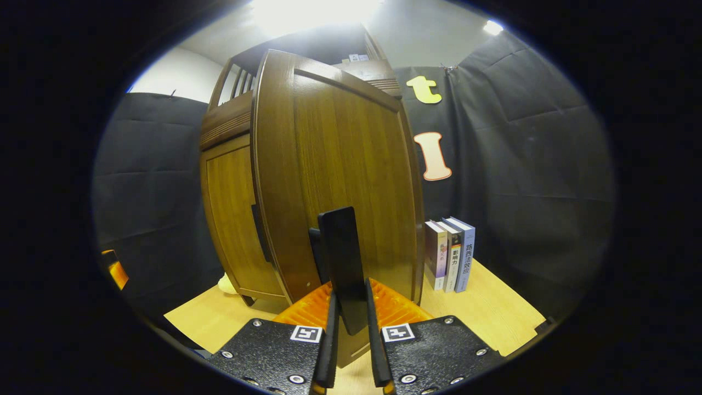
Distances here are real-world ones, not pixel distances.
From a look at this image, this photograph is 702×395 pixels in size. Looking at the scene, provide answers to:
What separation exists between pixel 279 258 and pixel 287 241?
1.7 centimetres

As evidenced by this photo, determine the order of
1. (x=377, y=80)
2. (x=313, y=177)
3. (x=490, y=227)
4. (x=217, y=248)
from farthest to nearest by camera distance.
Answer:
1. (x=490, y=227)
2. (x=217, y=248)
3. (x=377, y=80)
4. (x=313, y=177)

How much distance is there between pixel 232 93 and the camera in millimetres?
428

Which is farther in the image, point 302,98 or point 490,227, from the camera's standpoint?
point 490,227

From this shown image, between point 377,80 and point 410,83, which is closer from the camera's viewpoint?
point 377,80

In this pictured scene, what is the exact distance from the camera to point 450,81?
76.4 centimetres

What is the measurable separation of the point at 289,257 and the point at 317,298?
47 mm

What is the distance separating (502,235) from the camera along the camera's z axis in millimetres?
552

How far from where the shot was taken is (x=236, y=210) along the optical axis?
1.179ft

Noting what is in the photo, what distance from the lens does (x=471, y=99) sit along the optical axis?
0.630 meters

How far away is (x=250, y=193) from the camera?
1.149 ft

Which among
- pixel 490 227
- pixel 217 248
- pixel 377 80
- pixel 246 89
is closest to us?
pixel 377 80

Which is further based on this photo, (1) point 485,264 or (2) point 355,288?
(1) point 485,264

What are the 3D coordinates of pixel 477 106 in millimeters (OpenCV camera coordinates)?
(647, -561, 606)

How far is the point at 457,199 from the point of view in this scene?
89.8 cm

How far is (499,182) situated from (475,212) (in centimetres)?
24.1

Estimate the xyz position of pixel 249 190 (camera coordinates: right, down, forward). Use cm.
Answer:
(-23.2, -2.8, 35.0)

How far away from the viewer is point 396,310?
0.289ft

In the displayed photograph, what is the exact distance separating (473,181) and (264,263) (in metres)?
0.970

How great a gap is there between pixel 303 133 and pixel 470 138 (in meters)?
0.936

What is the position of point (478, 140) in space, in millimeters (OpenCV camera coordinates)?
(632, -350, 666)

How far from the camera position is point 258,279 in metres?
0.384

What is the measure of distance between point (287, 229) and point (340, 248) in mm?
49
